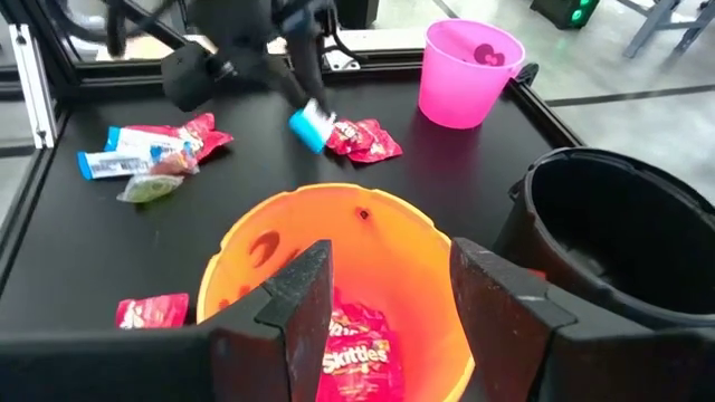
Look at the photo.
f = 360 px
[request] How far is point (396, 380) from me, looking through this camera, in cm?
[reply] ~30.4 cm
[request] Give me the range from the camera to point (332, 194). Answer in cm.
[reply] ~29.2 cm
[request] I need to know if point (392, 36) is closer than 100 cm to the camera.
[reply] yes
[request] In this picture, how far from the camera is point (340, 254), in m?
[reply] ~0.337 m
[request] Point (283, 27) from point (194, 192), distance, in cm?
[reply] ~24.3 cm
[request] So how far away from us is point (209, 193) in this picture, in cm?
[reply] ~44.3 cm
